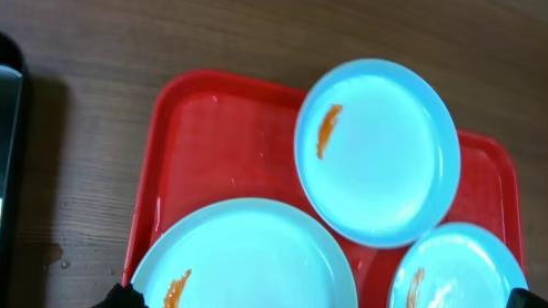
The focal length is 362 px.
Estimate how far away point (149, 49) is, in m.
0.312
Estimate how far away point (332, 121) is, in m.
0.350
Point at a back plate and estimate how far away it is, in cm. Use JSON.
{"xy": [377, 149], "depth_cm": 37.0}
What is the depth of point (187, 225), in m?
0.277
